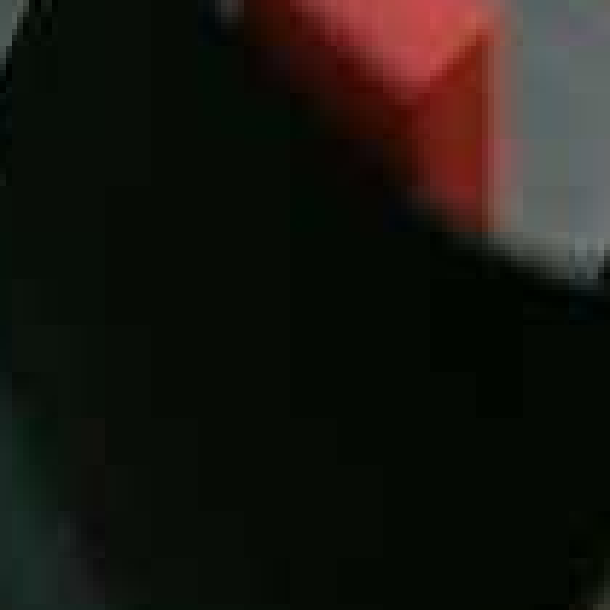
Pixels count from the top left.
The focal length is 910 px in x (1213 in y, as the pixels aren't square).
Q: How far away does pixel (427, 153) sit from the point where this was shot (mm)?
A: Somewhere near 114 mm.
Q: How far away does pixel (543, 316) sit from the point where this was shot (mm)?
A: Somewhere near 101 mm.
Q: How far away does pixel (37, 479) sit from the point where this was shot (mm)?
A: Somewhere near 138 mm.
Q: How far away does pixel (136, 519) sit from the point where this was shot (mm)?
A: Somewhere near 133 mm.
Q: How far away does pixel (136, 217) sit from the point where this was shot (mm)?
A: Somewhere near 139 mm.
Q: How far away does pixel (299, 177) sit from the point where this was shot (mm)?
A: Somewhere near 122 mm.
